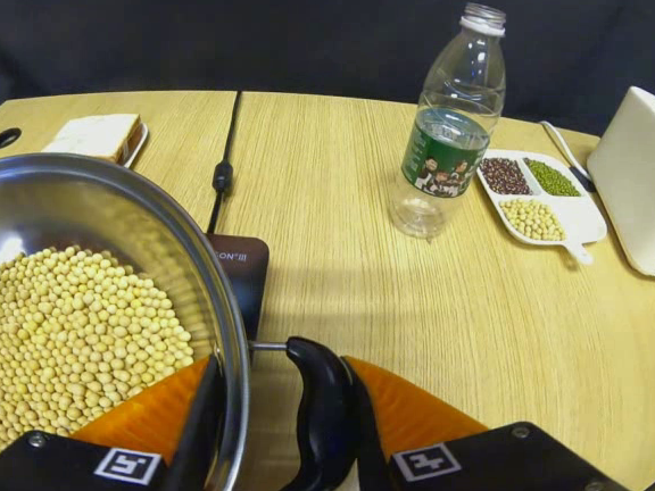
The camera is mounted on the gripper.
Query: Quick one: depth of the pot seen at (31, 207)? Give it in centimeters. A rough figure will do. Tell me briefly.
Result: Depth: 17 cm.
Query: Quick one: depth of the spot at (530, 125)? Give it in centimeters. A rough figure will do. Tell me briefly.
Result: Depth: 52 cm.
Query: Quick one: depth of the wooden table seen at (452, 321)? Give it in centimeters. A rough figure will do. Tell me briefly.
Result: Depth: 28 cm.
